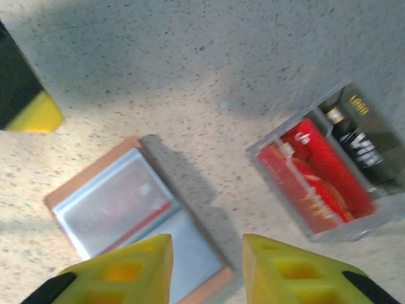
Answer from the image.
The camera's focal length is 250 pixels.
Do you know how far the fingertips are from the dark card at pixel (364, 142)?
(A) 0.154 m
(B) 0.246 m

(A)

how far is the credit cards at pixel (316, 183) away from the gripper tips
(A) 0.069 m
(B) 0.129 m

(B)

